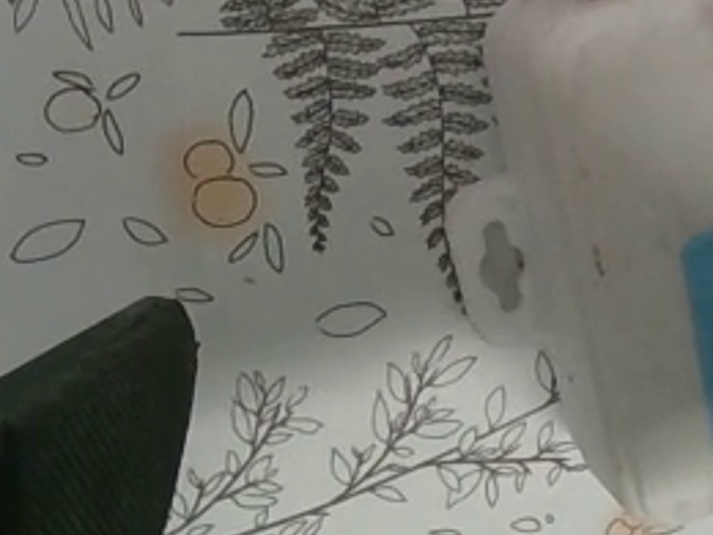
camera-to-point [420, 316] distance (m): 0.170
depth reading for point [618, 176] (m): 0.135
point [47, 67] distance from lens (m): 0.149
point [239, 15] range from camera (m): 0.151
